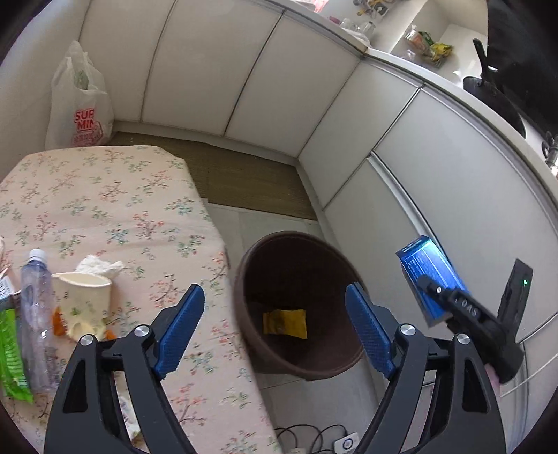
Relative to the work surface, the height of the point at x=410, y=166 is 8.8 in.
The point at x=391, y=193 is 4.7 in above the work surface.
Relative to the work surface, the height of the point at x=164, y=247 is 0.0 in.
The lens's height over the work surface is 11.1 in.
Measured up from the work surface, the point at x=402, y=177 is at 7.0 in.
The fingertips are 6.9 in off the work surface.
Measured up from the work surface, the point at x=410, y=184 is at 7.4 in.
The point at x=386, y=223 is 2.0 in above the work surface.
